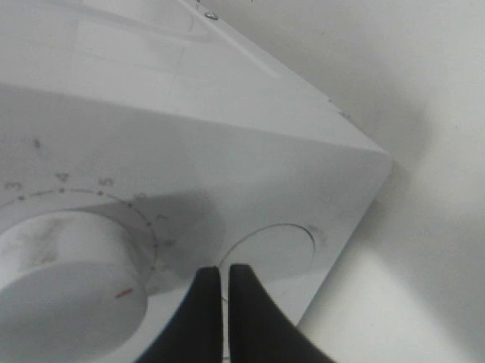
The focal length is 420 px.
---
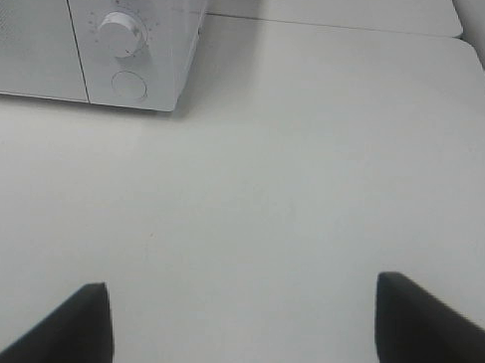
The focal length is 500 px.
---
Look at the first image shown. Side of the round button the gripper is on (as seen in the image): right
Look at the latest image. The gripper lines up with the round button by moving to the left.
